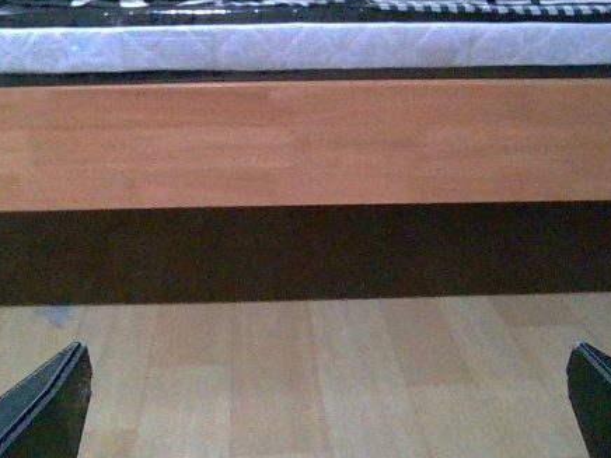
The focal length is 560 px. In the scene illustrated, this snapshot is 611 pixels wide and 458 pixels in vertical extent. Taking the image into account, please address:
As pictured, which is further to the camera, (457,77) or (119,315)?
(119,315)

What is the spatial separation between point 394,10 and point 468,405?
0.57 m

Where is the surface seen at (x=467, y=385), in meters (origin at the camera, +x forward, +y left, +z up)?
(0.869, -0.250, -0.243)

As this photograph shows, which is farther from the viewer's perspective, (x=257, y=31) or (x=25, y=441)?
(x=257, y=31)

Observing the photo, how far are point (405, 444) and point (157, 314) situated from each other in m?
0.48

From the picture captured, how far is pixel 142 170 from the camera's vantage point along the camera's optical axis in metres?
0.72

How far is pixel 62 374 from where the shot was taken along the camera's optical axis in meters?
0.09

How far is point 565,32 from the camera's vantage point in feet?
2.37

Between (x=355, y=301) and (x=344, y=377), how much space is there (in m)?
0.18

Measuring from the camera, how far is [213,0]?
2.386 ft

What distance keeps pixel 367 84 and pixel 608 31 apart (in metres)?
0.32

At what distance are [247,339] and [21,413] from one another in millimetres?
885

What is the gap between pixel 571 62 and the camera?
74.2 cm

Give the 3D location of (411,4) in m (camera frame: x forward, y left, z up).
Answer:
(0.739, -0.138, 0.293)

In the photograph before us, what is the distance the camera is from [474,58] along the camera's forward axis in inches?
28.56

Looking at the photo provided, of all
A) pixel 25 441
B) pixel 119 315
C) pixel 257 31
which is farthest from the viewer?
pixel 119 315

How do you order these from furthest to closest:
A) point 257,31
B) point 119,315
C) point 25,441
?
1. point 119,315
2. point 257,31
3. point 25,441

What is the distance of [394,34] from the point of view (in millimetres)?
703

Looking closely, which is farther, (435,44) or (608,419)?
(435,44)

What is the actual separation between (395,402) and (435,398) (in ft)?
0.20

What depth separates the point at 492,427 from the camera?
0.80 m

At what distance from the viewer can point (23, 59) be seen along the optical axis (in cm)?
67.3

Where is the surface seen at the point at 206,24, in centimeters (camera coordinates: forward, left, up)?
(68.2, 12.2, 25.1)
